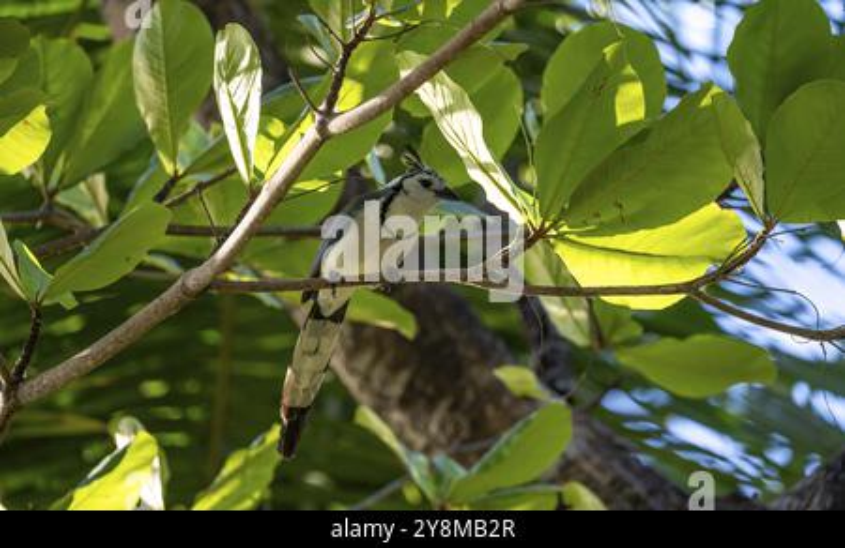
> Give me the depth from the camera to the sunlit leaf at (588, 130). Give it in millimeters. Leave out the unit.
2555
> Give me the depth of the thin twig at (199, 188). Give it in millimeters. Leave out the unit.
2844
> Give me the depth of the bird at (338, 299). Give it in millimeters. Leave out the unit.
3170
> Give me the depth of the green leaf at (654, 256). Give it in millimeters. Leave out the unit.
2626
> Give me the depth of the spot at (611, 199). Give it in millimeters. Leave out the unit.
2534
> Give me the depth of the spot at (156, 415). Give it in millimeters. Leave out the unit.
4267
